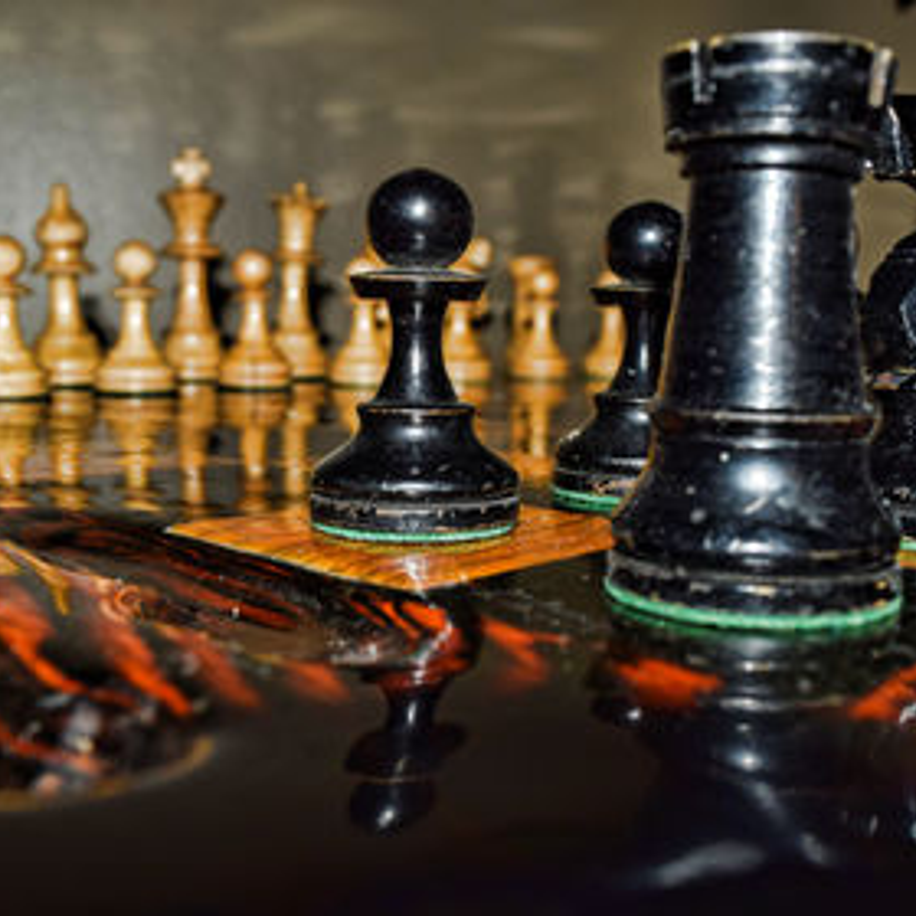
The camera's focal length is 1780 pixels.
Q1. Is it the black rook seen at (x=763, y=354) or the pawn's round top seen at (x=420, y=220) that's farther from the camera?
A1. The pawn's round top, it's more distant.

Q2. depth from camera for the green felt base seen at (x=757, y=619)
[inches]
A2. I'd estimate 7.0 in.

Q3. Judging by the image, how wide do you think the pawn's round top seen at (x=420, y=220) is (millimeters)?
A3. 13 mm or so.

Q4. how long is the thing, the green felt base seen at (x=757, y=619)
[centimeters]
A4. Estimated 2.9 cm.

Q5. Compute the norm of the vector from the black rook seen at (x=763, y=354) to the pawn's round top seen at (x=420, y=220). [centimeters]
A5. It's about 5.8 cm.

